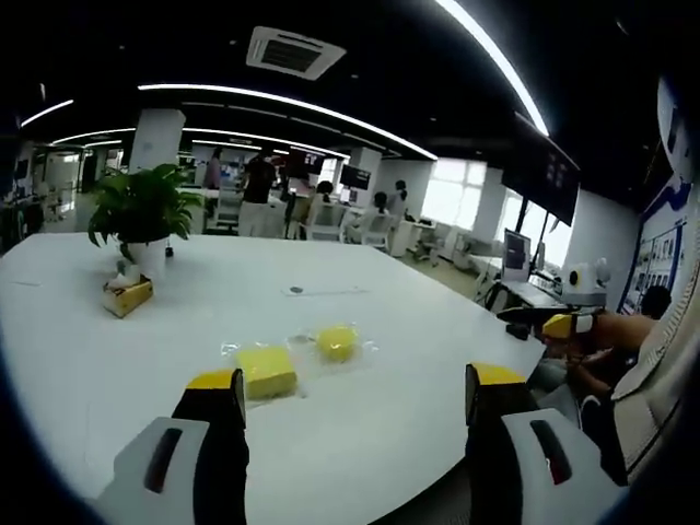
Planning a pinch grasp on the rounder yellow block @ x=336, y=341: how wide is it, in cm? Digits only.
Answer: 7.5
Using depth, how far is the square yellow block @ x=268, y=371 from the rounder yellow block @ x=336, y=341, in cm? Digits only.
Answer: 15.7
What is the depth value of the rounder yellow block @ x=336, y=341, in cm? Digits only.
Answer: 43.1
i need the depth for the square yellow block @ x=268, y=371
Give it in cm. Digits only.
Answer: 30.6
